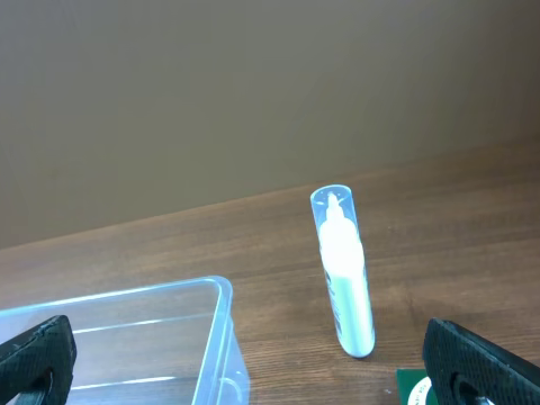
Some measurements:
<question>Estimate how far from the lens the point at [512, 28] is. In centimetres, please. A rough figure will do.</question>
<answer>About 50 cm.</answer>
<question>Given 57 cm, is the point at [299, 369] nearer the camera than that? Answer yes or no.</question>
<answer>Yes.</answer>
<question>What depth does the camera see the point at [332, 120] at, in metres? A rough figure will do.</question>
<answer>About 0.57 m.</answer>
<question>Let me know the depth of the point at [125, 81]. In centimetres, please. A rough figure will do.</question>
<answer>About 56 cm.</answer>
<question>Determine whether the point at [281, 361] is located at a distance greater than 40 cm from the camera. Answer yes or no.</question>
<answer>No.</answer>
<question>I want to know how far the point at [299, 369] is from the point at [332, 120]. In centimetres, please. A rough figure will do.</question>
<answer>About 38 cm.</answer>
